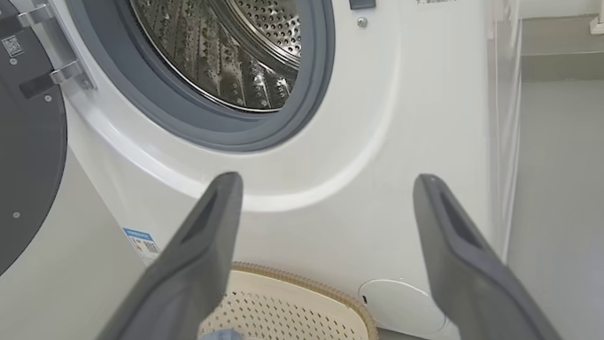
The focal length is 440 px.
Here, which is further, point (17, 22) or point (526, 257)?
point (526, 257)

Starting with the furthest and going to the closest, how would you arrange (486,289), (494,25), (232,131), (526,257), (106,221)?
(106,221) → (526,257) → (232,131) → (494,25) → (486,289)

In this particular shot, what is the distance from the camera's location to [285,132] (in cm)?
48.1

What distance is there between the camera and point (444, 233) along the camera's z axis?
3.35 inches

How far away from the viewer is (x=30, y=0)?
1.734ft

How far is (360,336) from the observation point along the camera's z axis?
0.528 m

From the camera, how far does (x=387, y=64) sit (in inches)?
14.83

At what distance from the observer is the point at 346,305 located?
516 millimetres

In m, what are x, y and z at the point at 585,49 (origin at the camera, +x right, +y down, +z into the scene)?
(0.682, -0.291, 1.007)

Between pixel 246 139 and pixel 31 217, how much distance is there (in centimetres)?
30.1

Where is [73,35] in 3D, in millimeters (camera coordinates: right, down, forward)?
(-286, -168, 542)

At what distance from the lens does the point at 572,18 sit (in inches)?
44.94

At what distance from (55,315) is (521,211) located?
0.867 m

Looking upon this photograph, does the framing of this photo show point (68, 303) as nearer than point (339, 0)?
No

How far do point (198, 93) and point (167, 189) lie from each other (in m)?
0.143

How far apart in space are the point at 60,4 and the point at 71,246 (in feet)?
2.154

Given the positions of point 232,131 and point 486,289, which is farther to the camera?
point 232,131

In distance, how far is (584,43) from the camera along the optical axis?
3.369 ft

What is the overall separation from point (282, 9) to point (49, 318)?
714 millimetres

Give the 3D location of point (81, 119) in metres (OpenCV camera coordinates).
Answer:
(-0.308, -0.071, 0.612)

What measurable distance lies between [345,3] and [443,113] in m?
0.125

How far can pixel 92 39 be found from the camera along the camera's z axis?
529 mm

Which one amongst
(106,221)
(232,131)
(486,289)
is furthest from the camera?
(106,221)
